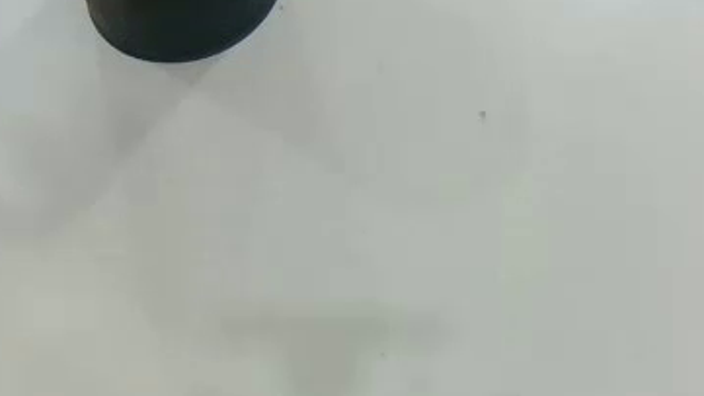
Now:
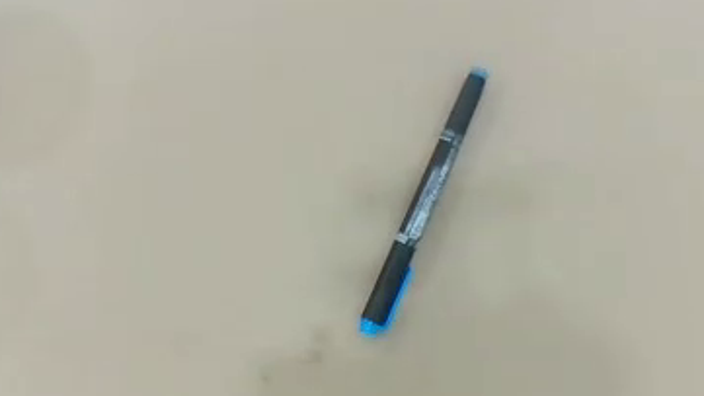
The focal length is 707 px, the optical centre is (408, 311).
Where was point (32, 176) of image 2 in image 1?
[415, 229]
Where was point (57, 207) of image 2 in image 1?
[441, 285]
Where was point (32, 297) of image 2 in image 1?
[362, 389]
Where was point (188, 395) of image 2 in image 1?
out of view
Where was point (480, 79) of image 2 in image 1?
out of view
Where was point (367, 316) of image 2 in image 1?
out of view
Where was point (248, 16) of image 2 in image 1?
out of view
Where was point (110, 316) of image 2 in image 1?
out of view
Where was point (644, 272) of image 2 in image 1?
out of view
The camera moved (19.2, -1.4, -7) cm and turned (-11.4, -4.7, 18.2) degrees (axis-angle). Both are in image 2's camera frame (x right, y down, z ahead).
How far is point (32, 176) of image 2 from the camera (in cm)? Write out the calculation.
In image 1: (415, 229)
Lens distortion: too large to triangulate
Depth by eye ≈ 31.2 cm
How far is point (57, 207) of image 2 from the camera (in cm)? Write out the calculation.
In image 1: (441, 285)
Lens distortion: too large to triangulate
Depth by eye ≈ 31.4 cm
